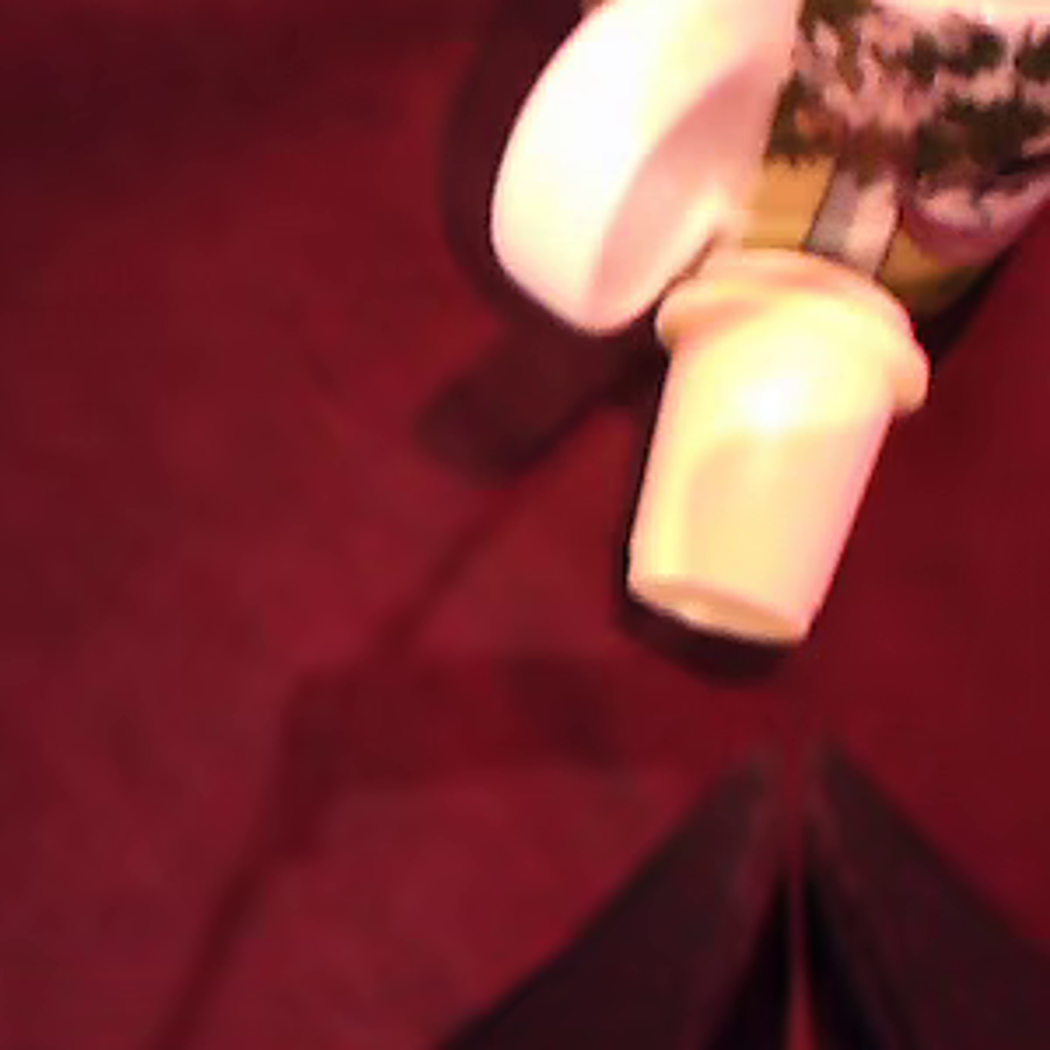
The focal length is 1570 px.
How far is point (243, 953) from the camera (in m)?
0.18
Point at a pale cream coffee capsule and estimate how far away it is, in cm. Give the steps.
Pixel: (796, 362)
Edges: (664, 609), (835, 268)
Apparent span = sqrt((835 - 664)^2 + (609 - 268)^2) = 381 px
Real span ≈ 4.9 cm
Depth = focal length * real span / apparent span = 1570 * 4.9 / 381 = 20.2 cm
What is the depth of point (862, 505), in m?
0.22
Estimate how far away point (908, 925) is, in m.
0.10
